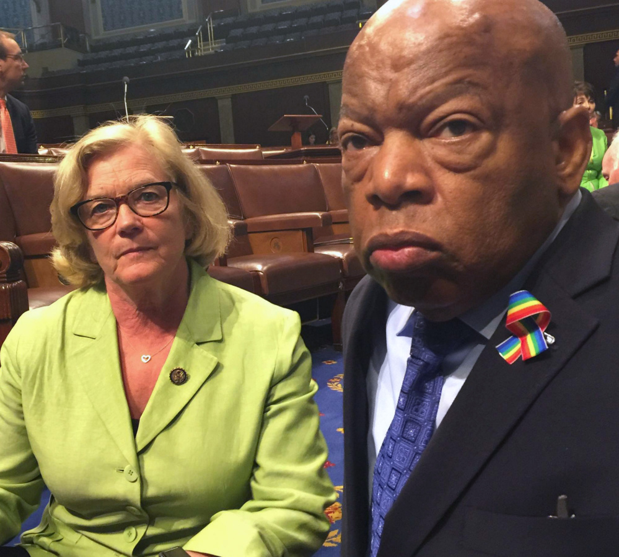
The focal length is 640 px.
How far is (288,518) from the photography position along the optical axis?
1.12 meters

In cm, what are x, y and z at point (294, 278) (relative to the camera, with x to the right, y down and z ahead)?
(-7, 0, 290)

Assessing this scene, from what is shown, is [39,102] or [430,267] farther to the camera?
[39,102]

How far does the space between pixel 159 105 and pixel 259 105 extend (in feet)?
5.53

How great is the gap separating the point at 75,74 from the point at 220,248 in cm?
969

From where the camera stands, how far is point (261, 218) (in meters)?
3.38

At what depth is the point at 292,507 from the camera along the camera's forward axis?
1128mm

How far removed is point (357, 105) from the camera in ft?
1.55

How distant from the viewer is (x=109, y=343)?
123 centimetres

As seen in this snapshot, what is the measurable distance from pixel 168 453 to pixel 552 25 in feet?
3.12

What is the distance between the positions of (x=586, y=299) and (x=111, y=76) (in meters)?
10.4

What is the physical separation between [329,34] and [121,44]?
4.41 metres

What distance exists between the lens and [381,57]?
464 millimetres

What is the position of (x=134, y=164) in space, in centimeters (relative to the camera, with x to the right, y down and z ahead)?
(-35, -23, 128)

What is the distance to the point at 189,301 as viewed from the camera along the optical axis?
1.29 metres

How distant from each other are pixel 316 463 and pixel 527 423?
797 millimetres

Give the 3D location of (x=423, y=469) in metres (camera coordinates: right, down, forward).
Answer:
(0.08, 0.14, 0.47)

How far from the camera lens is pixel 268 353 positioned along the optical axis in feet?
4.00

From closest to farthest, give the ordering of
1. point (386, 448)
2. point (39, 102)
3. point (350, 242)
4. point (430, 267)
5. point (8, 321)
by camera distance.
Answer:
point (430, 267)
point (386, 448)
point (8, 321)
point (350, 242)
point (39, 102)

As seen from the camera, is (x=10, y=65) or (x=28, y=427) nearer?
(x=28, y=427)

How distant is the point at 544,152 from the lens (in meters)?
0.44

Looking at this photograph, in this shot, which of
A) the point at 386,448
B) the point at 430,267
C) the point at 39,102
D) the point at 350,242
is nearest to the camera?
the point at 430,267

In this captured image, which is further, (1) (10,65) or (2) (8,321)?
(1) (10,65)
